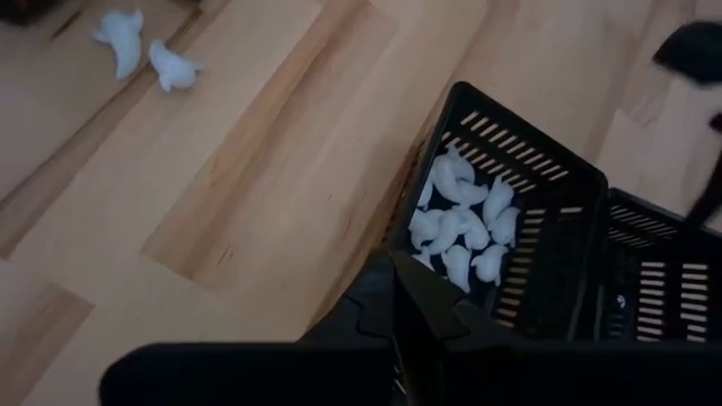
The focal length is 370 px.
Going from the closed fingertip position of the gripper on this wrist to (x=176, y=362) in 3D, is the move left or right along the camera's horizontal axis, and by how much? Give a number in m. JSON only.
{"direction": "left", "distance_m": 0.028}

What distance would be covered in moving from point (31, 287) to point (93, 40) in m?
0.122

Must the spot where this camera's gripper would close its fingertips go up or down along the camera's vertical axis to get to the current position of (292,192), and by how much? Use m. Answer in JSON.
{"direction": "up", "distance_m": 0.027}

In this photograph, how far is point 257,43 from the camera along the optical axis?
0.210m

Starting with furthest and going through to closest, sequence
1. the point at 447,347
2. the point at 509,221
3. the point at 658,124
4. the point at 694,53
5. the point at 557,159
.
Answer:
the point at 658,124
the point at 509,221
the point at 557,159
the point at 694,53
the point at 447,347

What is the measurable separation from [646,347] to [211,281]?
184 millimetres

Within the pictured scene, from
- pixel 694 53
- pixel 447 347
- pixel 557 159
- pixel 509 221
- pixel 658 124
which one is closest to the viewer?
pixel 447 347

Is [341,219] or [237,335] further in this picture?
[341,219]

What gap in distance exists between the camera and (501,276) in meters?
0.236

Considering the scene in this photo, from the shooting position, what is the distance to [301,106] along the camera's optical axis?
8.41 inches

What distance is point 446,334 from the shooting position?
2.40 inches

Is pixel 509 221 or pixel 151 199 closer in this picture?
pixel 151 199

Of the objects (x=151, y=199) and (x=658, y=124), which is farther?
(x=658, y=124)

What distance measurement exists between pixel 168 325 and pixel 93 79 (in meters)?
0.127

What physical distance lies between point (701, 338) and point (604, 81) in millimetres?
205

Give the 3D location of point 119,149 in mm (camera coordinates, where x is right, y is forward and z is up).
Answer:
(-121, 179, 28)

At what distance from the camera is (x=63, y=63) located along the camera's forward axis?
0.176 m

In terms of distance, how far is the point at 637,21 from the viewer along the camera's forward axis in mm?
332

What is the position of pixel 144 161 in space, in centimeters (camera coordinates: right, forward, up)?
(-11.0, 18.2, 2.2)

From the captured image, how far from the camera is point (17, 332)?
15.6 centimetres

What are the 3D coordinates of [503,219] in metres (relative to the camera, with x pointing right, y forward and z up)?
(0.092, 0.240, -0.009)

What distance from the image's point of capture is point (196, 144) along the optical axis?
0.191 meters

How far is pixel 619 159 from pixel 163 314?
34.5 centimetres

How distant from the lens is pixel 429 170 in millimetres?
177

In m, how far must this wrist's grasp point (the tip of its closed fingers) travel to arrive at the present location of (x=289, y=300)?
0.105

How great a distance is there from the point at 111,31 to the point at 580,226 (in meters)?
0.273

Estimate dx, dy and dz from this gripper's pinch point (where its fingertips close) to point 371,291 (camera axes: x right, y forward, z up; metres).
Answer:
(-0.008, -0.033, 0.001)
